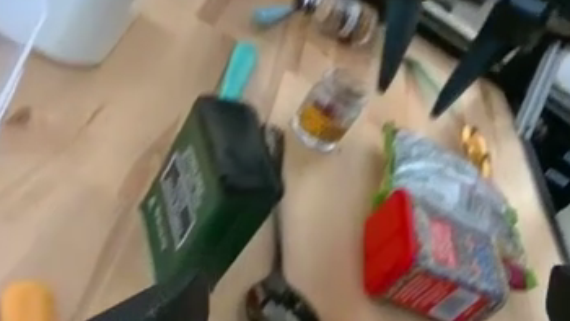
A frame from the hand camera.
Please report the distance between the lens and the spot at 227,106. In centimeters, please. about 24.8 centimetres
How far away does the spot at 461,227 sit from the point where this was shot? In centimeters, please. about 35.2 centimetres
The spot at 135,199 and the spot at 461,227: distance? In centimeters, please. about 21.1 centimetres
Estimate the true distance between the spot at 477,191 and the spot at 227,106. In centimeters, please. about 23.3 centimetres
